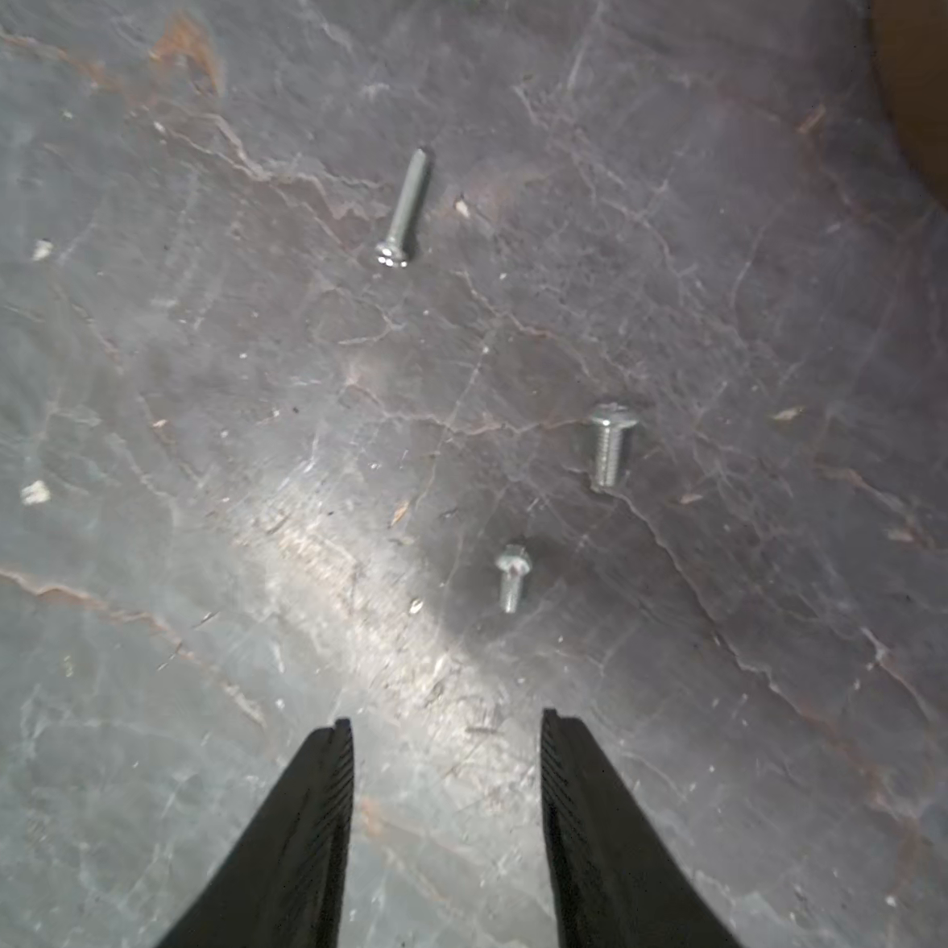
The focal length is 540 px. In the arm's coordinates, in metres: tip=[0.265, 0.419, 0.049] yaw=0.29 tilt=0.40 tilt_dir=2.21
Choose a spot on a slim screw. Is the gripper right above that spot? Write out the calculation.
Slim screw: at (515, 565)
Spot straight below the gripper: (471, 673)
Offset right in the image ≈ 0.010 m
Offset up in the image ≈ 0.026 m
Image right, in the arm's axes = (cos(yaw), sin(yaw)) = (cos(0.29), sin(0.29)) = (0.958, 0.286)
Image up, in the arm's axes = (-sin(yaw), cos(yaw)) = (-0.286, 0.958)
Move = offset right × image right + offset up × image up = 0.010 × (0.958, 0.286) + 0.026 × (-0.286, 0.958) = (0.002, 0.028) m
Goal = tip + move = (0.265, 0.419) + (0.002, 0.028) = (0.267, 0.447) m
Length of the move = √(0.002² + 0.028²) = 0.028 m
Lined up (within 0.02 m)? 0.028 ≥ 0.02, so no
